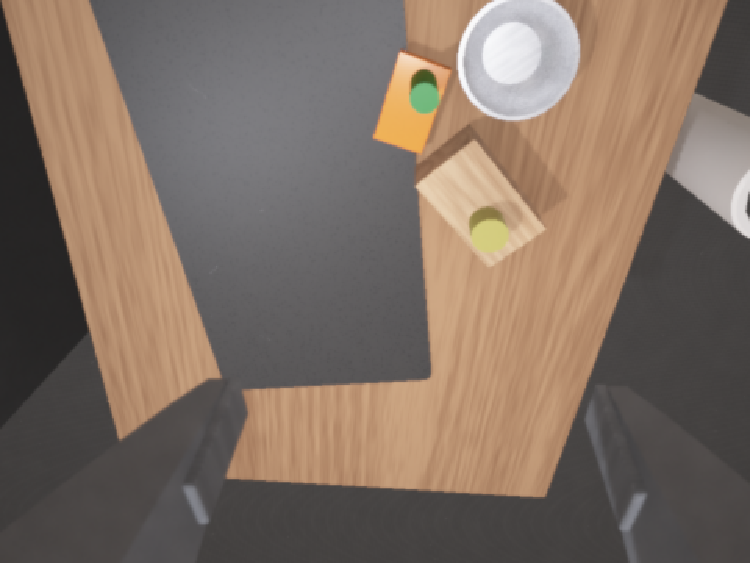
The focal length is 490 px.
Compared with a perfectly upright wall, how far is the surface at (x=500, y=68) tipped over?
approximately 90°

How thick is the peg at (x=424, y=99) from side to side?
approximately 2.1 cm

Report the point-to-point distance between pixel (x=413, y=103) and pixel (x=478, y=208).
approximately 10.8 cm

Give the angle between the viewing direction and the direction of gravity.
approximately 34°

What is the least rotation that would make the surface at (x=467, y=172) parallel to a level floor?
approximately 0°

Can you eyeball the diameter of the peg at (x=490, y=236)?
approximately 3.0 cm

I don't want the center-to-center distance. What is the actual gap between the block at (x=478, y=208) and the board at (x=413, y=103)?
approximately 0.9 cm

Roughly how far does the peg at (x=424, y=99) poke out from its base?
approximately 5.6 cm

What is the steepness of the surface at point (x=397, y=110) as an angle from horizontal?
approximately 0°

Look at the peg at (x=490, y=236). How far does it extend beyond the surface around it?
approximately 2.3 cm

